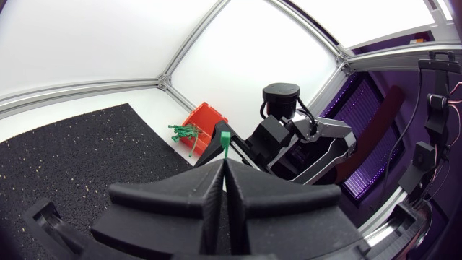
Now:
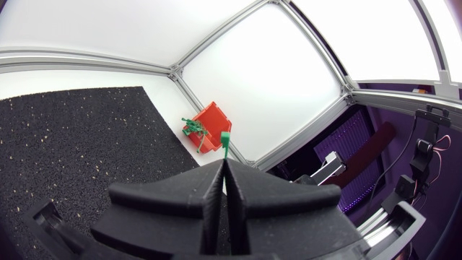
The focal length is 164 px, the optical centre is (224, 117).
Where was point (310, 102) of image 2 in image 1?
[306, 81]
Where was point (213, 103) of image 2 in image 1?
[204, 104]
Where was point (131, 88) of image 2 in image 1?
[116, 107]
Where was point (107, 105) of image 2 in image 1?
[93, 128]
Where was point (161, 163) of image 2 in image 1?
[152, 174]
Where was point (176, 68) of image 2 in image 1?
[164, 78]
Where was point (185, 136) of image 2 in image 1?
[177, 143]
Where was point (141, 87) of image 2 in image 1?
[127, 104]
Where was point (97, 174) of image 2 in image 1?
[87, 193]
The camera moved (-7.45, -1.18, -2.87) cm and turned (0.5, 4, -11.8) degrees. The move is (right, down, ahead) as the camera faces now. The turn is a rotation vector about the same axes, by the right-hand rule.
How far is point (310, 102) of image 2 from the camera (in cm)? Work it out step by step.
Match in image 1: (306, 81)
Lens distortion: too large to triangulate
Estimated depth ≈ 80.3 cm
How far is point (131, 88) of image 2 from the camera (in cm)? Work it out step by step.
Match in image 1: (116, 107)
Lens distortion: too large to triangulate
Estimated depth ≈ 46.2 cm
